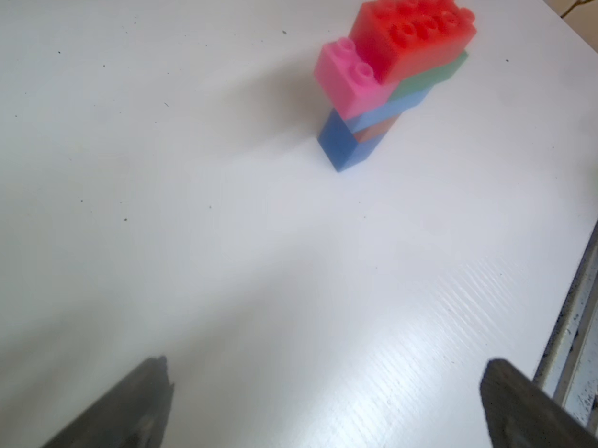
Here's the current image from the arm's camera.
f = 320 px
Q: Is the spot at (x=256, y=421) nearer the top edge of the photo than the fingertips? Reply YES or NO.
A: NO
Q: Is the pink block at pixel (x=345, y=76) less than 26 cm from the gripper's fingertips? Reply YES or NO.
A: YES
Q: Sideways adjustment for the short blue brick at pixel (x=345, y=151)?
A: Right 1.3 cm
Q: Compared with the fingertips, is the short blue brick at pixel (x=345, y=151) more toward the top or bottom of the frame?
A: Top
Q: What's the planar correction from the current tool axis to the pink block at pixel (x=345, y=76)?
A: Right 1.0 cm, then up 6.3 cm
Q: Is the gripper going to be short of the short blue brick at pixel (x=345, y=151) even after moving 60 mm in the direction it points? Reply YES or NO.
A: YES
